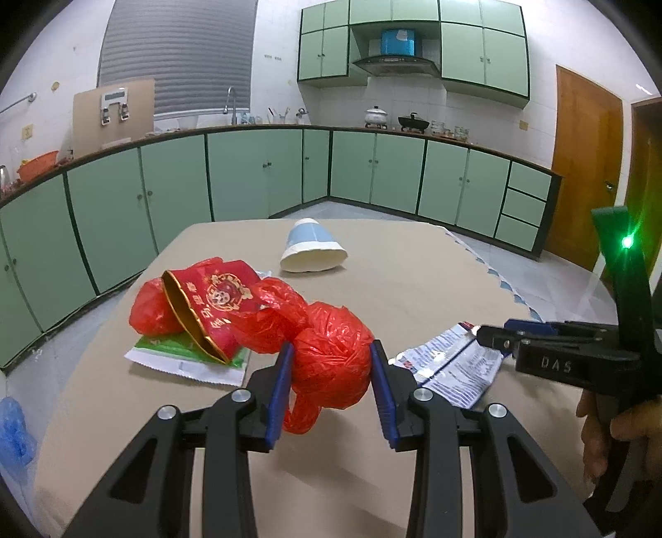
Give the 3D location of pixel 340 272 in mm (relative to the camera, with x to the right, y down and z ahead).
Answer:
(12, -12, 335)

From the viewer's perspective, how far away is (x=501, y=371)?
19.4cm

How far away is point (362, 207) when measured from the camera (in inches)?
93.18

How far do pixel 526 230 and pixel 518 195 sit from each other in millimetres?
293

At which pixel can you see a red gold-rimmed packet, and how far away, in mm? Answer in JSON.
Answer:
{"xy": [206, 306], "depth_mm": 196}

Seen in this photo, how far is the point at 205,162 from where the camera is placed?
127.0cm

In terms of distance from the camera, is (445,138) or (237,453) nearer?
(237,453)

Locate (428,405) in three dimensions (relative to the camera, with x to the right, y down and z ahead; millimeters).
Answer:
(31, 39, 69)

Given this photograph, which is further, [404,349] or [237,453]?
[404,349]

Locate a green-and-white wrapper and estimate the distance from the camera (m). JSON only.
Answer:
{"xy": [181, 360], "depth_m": 0.179}

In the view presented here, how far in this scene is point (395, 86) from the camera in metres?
2.004

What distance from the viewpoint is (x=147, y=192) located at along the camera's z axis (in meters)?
1.032

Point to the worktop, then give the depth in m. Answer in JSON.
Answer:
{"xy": [413, 282], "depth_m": 0.322}

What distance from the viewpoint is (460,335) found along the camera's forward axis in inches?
8.86

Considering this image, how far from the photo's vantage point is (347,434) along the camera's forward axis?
15.2cm

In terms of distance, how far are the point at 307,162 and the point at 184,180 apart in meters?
1.157

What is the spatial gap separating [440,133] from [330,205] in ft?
4.091

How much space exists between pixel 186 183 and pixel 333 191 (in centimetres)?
154.4

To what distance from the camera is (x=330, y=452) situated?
0.460 ft

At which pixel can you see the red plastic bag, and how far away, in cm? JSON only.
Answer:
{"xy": [331, 360], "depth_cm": 10.8}

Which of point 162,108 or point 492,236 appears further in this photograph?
point 492,236
